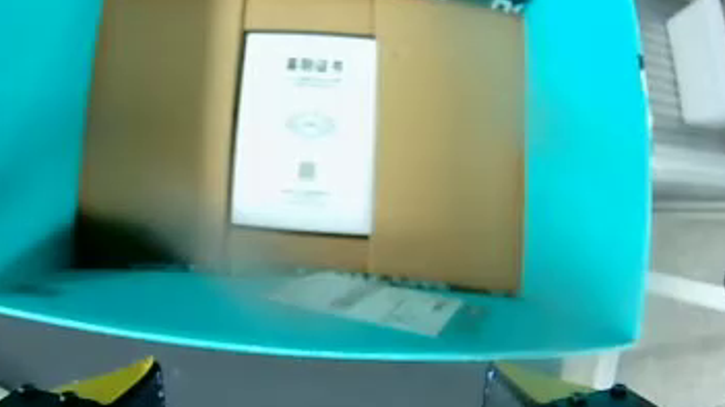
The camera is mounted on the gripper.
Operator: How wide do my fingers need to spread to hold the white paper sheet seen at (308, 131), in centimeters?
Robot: Looks like 11.1 centimeters.
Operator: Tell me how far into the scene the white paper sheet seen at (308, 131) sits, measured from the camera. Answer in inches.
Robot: Approximately 13.6 inches.
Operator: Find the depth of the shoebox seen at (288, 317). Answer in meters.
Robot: It's about 0.235 meters away.
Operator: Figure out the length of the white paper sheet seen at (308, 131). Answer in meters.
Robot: 0.165 meters end to end.
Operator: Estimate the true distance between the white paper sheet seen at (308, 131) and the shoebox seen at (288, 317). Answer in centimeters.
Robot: Roughly 16.5 centimeters in a straight line.
